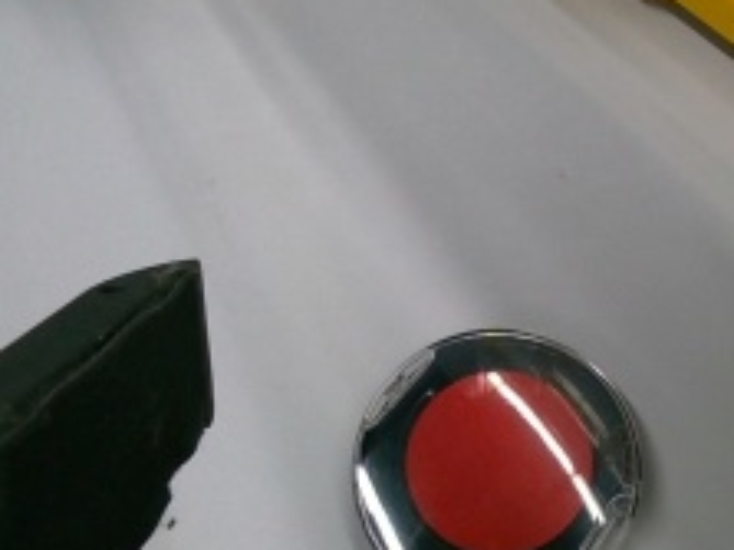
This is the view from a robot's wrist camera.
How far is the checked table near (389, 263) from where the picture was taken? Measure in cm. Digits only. not found
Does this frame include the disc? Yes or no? yes
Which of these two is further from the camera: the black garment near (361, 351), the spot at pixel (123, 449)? no black garment in this image
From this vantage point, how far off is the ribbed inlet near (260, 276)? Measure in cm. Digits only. ribbed inlet not found
